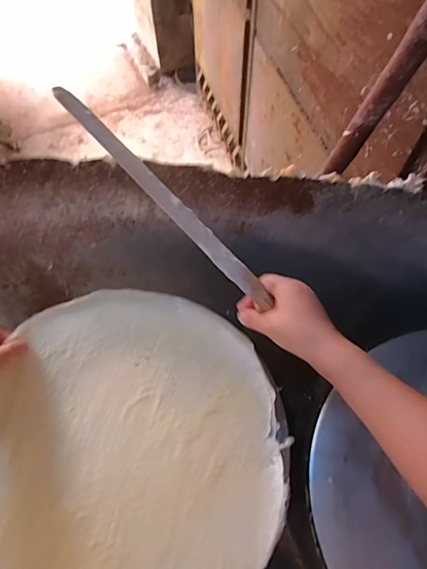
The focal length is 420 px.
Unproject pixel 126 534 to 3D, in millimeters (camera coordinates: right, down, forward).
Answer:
(-88, 255, 434)

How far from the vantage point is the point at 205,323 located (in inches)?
21.43

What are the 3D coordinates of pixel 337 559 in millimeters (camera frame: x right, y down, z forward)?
(125, 276, 428)

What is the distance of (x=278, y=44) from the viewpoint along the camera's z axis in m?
0.99

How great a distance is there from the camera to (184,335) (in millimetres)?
537

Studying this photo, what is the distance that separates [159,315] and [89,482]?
206 mm

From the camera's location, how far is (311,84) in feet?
2.92

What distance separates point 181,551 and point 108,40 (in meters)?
2.60

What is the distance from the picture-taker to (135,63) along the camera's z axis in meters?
2.15

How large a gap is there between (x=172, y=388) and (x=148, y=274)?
1.121ft

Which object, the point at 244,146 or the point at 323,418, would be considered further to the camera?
the point at 244,146

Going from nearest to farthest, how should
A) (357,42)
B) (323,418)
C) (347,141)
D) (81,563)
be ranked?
(81,563) < (323,418) < (347,141) < (357,42)

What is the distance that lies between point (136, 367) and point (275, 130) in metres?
0.87

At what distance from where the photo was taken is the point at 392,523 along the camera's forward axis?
1.427ft

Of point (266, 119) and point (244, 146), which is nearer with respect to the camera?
point (266, 119)

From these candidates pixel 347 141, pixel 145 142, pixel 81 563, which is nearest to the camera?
pixel 81 563

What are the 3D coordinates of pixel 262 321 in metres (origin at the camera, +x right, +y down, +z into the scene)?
(0.052, 0.039, 0.447)

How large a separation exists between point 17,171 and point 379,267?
0.53m

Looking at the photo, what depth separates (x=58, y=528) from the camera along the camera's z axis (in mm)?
434

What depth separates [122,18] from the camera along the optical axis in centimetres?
233.1

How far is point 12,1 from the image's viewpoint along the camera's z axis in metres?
2.12

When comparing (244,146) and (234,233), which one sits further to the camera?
(244,146)

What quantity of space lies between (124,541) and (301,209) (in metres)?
0.44
